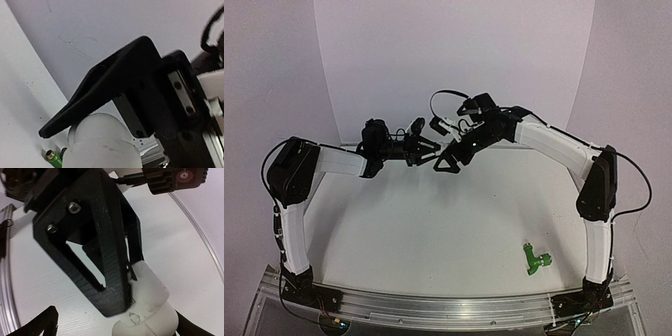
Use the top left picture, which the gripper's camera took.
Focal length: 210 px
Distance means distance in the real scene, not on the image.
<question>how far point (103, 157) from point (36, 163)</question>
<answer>Just about 39.6 cm.</answer>
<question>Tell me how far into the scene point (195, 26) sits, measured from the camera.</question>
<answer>66.4 cm.</answer>
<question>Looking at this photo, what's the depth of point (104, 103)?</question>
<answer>Roughly 11.2 cm.</answer>
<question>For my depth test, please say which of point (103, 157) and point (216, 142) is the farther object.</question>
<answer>Probably point (216, 142).</answer>
